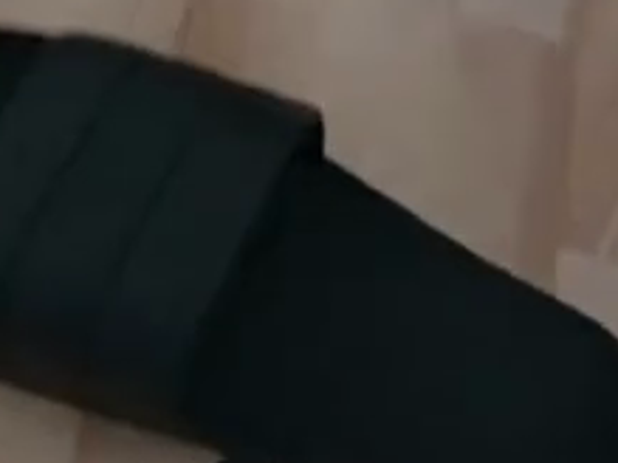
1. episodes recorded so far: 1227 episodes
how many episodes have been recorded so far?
1227 episodes have been recorded so far.
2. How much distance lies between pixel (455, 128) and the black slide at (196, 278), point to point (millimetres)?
143
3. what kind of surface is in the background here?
a light wood-look surface
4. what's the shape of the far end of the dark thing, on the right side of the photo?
it's a flat, smooth shape with a fairly straight upper edge that curves down at the right.
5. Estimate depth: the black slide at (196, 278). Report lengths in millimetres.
210
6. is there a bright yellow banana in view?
no, there's no banana in view.
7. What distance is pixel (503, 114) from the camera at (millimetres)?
332
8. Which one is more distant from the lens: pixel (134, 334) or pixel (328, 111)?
pixel (328, 111)
